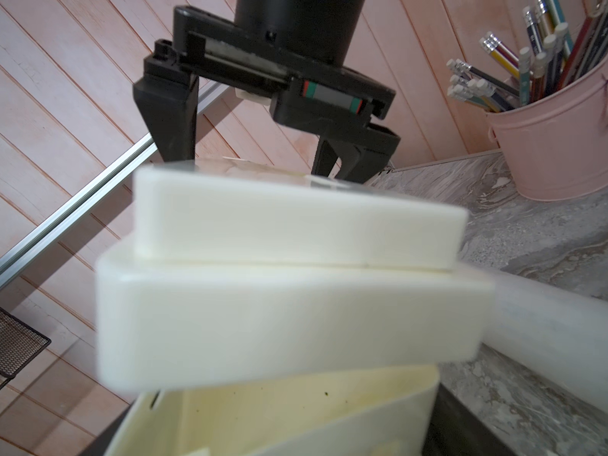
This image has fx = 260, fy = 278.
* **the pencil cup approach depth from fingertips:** 8 inches.
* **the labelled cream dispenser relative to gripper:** Left: 0 inches, up: 2 inches and back: 1 inch.
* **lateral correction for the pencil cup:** Right: 10 inches.
